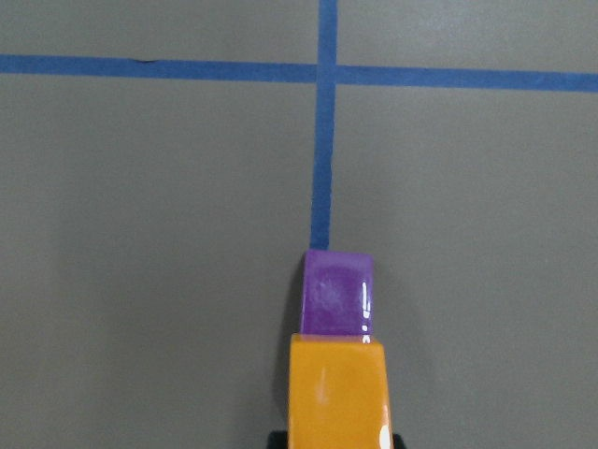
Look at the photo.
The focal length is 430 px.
Query: How far away does the surface at (77, 108) sit from the point where this was shot in cm?
Result: 22.6 cm.
Query: Tell me how far it is between the surface at (204, 428) and the surface at (412, 420). In cm, please.
Result: 10.5 cm.
Query: How far away does the surface at (514, 278) sit from the point where this was shot in cm?
Result: 21.9 cm.
